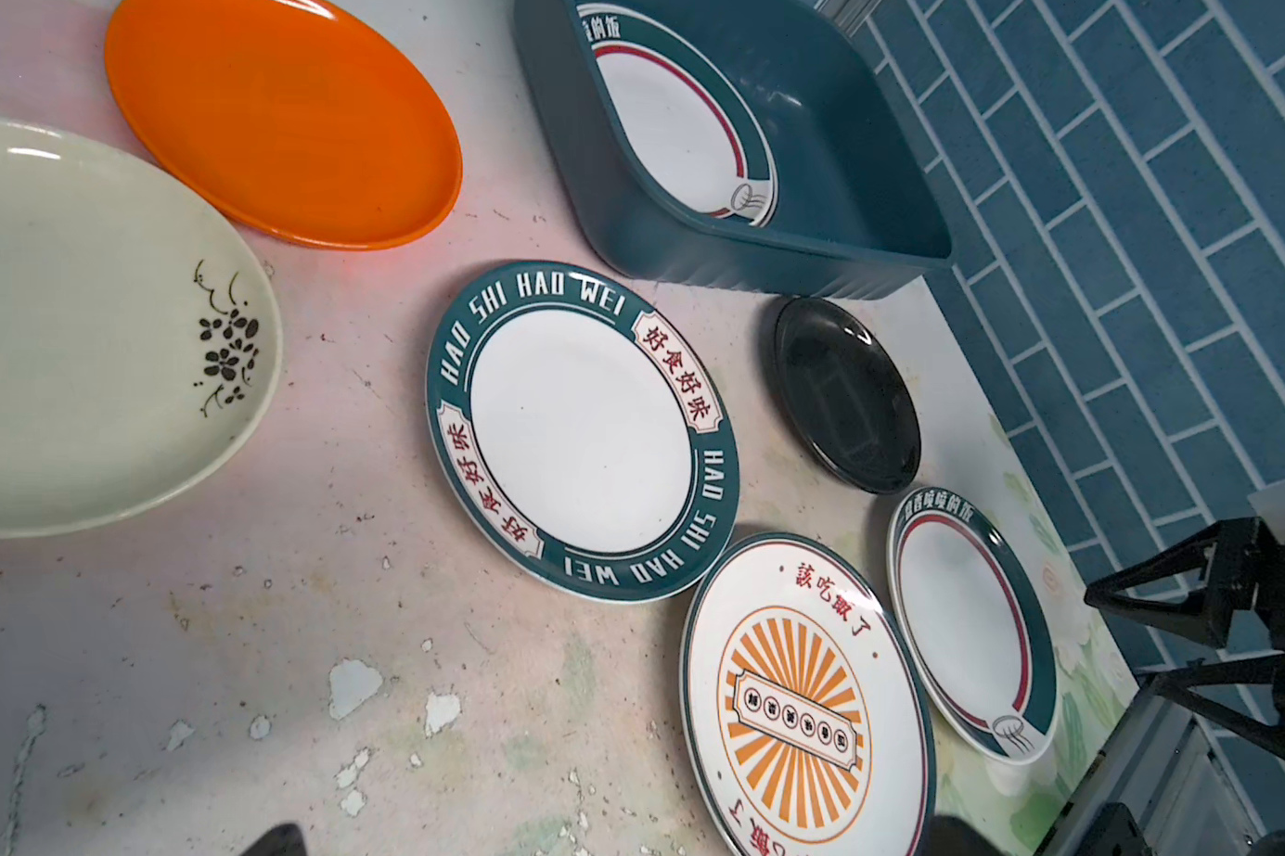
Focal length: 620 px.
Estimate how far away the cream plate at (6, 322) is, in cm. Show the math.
Actual size ≈ 14.8 cm
Edges: (15, 122), (15, 537)
Size in the image = 537 - 122 = 415 px
Depth = focal length × actual size / size in the image = 620 × 14.8 / 415 = 22.1 cm
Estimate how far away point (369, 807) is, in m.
0.225
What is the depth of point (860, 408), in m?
0.470
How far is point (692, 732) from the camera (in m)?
0.287
